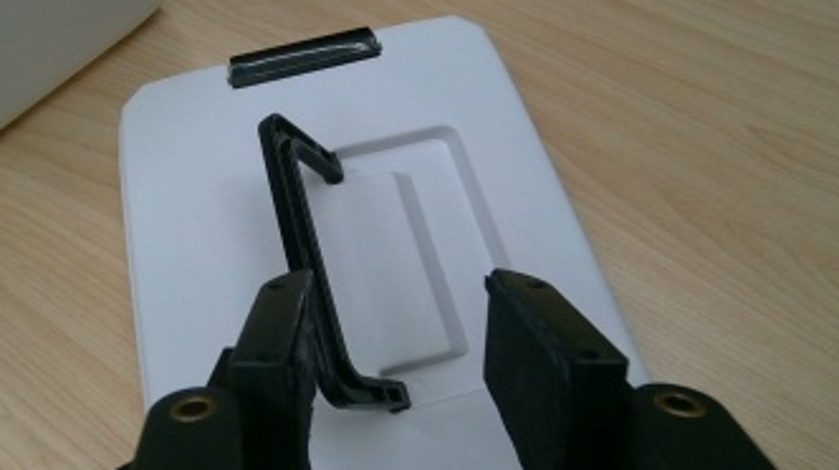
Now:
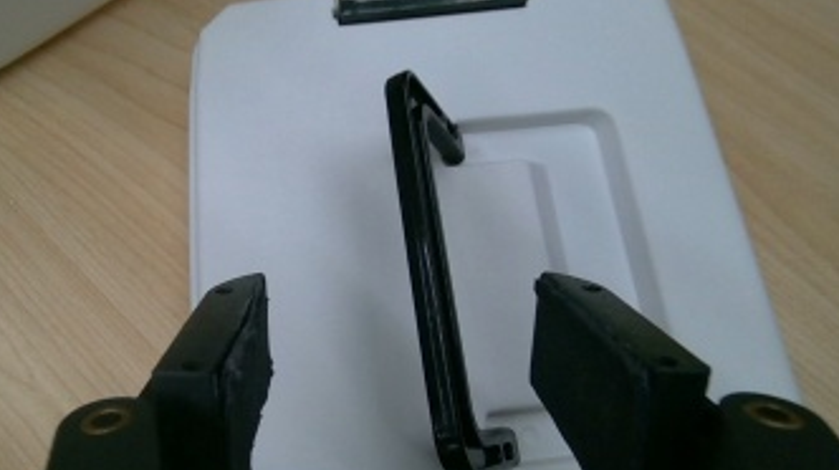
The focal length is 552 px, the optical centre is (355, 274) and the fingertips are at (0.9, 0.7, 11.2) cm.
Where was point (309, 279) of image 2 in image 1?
[230, 289]
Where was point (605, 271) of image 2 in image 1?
[466, 248]
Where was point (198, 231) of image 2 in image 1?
[135, 267]
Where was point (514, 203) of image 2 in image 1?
[386, 207]
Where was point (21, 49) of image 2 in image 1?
out of view
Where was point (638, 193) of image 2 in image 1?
[483, 185]
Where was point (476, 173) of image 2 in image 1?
[353, 187]
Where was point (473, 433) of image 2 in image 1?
[352, 376]
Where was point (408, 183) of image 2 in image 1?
[280, 199]
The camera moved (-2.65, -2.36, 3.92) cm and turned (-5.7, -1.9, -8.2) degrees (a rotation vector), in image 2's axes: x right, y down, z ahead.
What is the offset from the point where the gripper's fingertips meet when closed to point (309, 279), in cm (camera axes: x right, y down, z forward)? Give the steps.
In image 1: (230, 289)
Lens distortion: small
Without the rotation = (230, 289) rotated by (5.7, 1.9, 8.2) degrees = (252, 218)
Disparity in y = 218 - 279 = -61 px
Pixels from centre = 218 - 274 = -56 px
Depth = (focal length · move down - pixels from centre · move ahead) / disparity = (552 · (-2.36) - (-56) · 3.92) / (-61) = (-1302.72 - (-219.52)) / (-61) = -1083.2 / (-61) = 17.8 cm
Right of the camera = (x - centre x) · depth / focal length = (309 - 355) · 17.8 / 552 = -1.5 cm
Down from the camera = (y - centre y) · depth / focal length = (279 - 274) · 17.8 / 552 = 0.2 cm
From the fingertips = (right, down, depth) - fingertips = (-1.5, 0.2, 17.8) - (0.9, 0.7, 11.2) = (-2.4, -0.5, 6.6) cm
Between the fingers? no
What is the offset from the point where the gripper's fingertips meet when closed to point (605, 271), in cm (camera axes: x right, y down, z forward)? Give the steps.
In image 1: (466, 248)
Lens distortion: small
Without the rotation = (466, 248) rotated by (5.7, 1.9, 8.2) degrees = (493, 210)
Disparity in x = 493 - 605 = -112 px
Pixels from centre = 493 - 355 = 138 px
Depth = (focal length · move right - pixels from centre · move ahead) / disparity = (552 · (-2.65) - 138 · 3.92) / (-112) = (-1462.8 - 540.96) / (-112) = -2003.76 / (-112) = 17.9 cm
Right of the camera = (x - centre x) · depth / focal length = (605 - 355) · 17.9 / 552 = 8.1 cm
Down from the camera = (y - centre y) · depth / focal length = (271 - 274) · 17.9 / 552 = -0.1 cm
From the fingertips = (right, down, depth) - fingertips = (8.1, -0.1, 17.9) - (0.9, 0.7, 11.2) = (7.2, -0.8, 6.7) cm
Between the fingers? no
